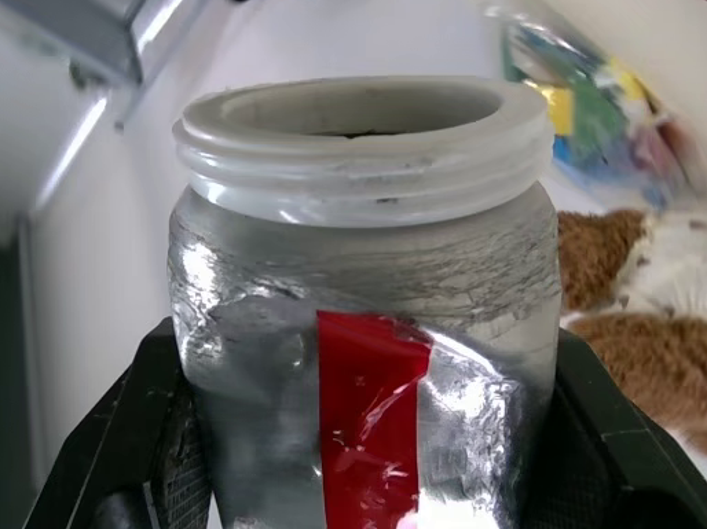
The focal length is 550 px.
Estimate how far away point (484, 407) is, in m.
0.061
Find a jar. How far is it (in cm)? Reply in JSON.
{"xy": [367, 357], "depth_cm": 5.8}
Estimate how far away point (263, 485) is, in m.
0.068
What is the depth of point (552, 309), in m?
0.064
